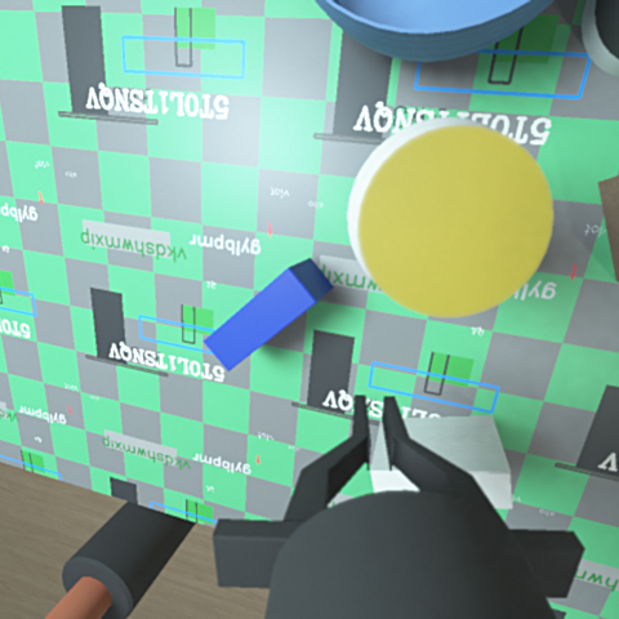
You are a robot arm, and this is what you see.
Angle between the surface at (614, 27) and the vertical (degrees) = 0
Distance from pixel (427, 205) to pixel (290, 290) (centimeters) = 15.9
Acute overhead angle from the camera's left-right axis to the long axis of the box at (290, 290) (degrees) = 41
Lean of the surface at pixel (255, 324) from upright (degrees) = 90
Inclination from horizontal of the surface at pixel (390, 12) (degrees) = 0
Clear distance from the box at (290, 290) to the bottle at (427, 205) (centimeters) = 5.2
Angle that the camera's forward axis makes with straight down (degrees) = 24
